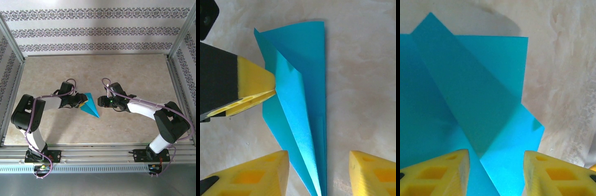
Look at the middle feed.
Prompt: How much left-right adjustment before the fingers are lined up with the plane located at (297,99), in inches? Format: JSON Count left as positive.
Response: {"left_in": 0.8}

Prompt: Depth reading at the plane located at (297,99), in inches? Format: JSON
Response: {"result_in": 6.2}

